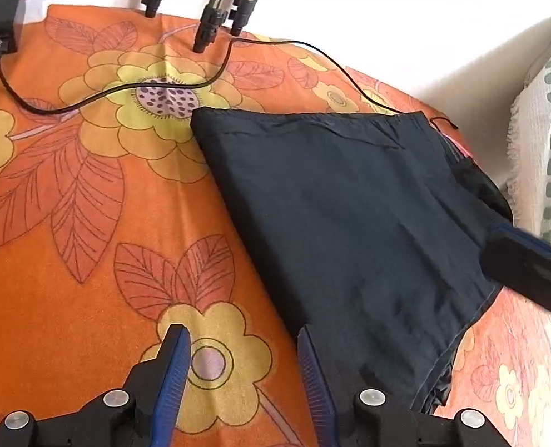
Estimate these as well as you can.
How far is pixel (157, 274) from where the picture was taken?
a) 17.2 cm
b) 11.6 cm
a)
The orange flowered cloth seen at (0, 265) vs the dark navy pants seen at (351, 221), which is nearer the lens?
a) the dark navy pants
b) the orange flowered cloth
b)
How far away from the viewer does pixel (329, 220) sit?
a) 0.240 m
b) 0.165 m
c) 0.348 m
a)
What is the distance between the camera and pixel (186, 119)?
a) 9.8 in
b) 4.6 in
a)
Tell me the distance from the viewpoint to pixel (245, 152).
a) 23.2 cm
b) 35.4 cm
a)
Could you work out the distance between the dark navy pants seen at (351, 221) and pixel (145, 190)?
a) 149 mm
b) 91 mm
a)
